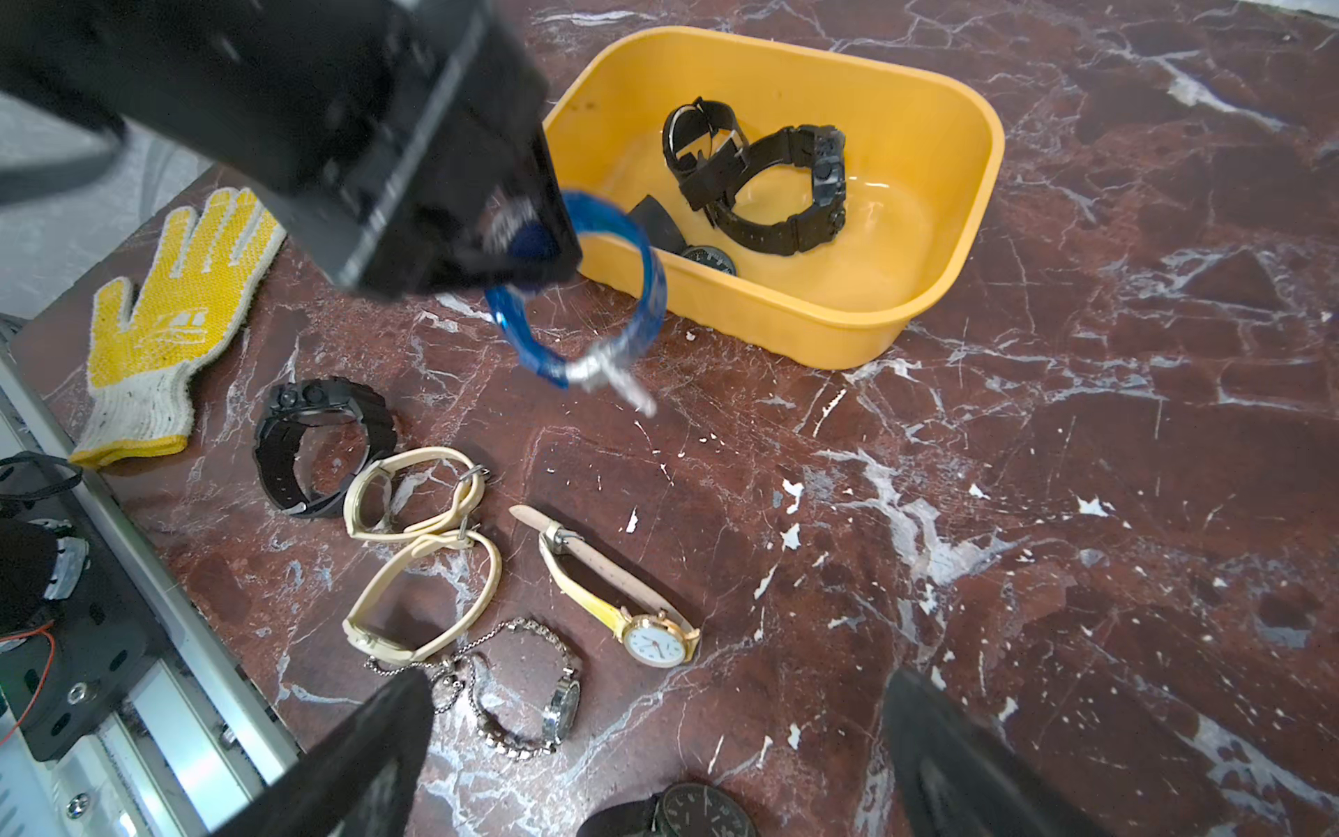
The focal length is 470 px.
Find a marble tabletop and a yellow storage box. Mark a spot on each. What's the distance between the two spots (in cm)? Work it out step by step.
Marble tabletop: pixel (1088, 506), depth: about 22.9 cm
Yellow storage box: pixel (797, 342), depth: about 24.9 cm
Gap across the image: about 15.6 cm
Depth gap = 24.9 - 22.9 = 2.0 cm
Total distance = sqrt(gap across the image^2 + depth gap^2) = sqrt(15.6^2 + 2.0^2) = 15.7 cm
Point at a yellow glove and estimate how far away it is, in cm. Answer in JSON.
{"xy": [174, 318], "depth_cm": 35.7}
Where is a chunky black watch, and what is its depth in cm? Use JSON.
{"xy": [791, 189], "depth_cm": 32.2}
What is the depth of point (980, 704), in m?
0.205
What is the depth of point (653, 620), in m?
0.212
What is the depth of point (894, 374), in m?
0.268
